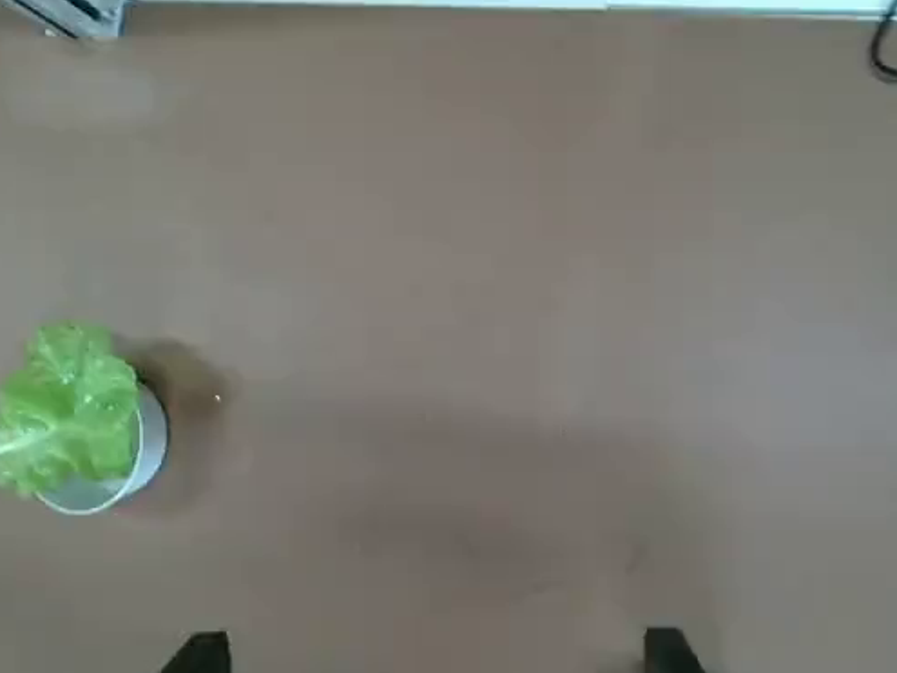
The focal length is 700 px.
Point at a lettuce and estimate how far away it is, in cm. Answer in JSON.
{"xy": [58, 425], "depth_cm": 54.1}
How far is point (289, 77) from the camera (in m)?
0.561
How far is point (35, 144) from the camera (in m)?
0.619
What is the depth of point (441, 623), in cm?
51.7
